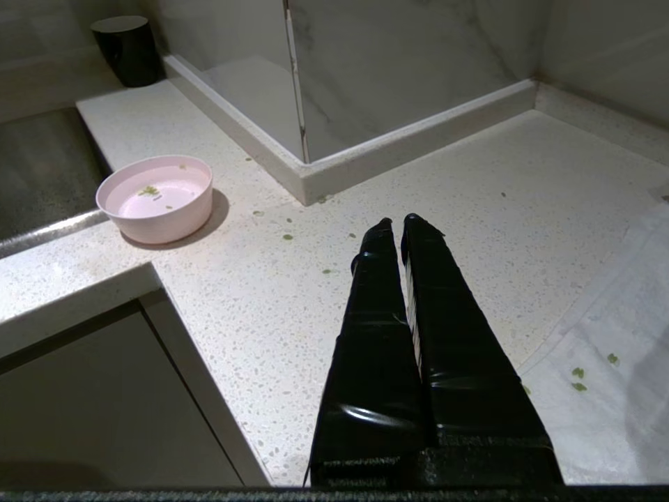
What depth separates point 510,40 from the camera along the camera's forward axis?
0.607 m

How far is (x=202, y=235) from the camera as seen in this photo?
1.669 ft

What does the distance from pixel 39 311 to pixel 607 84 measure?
29.24 inches

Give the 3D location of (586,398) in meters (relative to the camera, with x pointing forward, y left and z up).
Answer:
(0.327, -0.194, -0.114)

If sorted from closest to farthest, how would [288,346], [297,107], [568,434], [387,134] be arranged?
[568,434], [288,346], [297,107], [387,134]

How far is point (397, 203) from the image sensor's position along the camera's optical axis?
1.728 ft

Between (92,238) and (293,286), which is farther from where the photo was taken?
(92,238)

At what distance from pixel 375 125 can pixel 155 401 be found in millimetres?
471

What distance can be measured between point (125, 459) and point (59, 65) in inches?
27.81

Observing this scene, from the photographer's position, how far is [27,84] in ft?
2.776

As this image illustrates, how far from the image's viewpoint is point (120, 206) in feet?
1.708

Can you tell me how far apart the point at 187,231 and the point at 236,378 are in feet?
0.634

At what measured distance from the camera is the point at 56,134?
32.24 inches

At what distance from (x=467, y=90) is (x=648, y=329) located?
0.392 metres

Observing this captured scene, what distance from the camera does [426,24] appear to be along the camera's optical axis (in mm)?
509

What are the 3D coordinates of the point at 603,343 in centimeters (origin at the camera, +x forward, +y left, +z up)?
(36.1, -22.9, -7.9)

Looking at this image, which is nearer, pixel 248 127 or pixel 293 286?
pixel 293 286

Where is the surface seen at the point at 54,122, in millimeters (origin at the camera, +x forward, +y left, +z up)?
(807, 483, 223)

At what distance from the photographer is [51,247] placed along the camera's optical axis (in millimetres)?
507

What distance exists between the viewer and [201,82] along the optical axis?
28.42 inches

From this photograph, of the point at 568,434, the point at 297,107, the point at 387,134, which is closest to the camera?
the point at 568,434

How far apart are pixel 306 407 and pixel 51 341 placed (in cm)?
30.4

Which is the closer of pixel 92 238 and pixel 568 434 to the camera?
pixel 568 434
